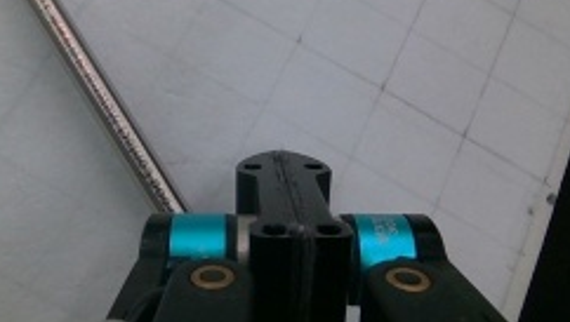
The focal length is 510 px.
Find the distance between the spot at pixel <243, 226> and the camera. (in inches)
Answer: 3.1 inches
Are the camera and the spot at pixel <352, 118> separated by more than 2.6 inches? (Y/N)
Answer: Y
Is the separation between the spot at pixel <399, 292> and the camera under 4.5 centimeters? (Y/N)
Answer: N
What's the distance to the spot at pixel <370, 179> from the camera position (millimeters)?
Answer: 125 millimeters
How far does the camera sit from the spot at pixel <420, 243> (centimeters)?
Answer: 8.1 centimeters
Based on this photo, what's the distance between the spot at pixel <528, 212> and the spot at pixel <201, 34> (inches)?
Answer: 3.6 inches
